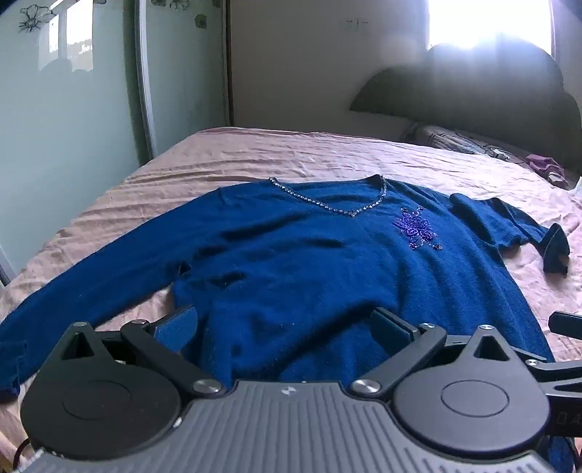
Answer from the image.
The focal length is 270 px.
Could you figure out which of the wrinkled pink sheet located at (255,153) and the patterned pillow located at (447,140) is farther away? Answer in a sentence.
Of the wrinkled pink sheet located at (255,153) and the patterned pillow located at (447,140), the one sitting further away is the patterned pillow.
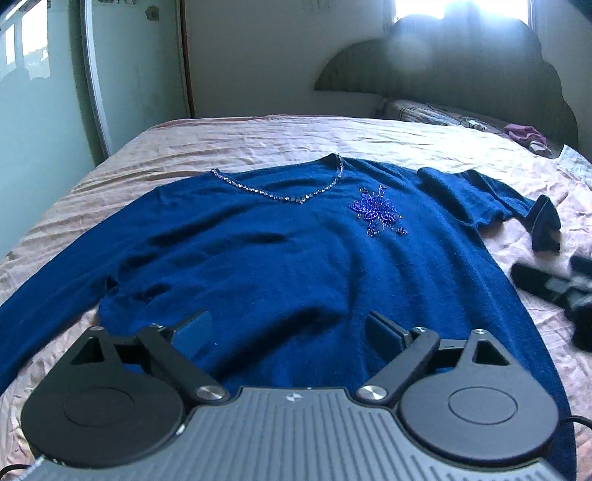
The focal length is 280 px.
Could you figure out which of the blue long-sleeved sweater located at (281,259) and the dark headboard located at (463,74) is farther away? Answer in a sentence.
Of the blue long-sleeved sweater located at (281,259) and the dark headboard located at (463,74), the one sitting further away is the dark headboard.
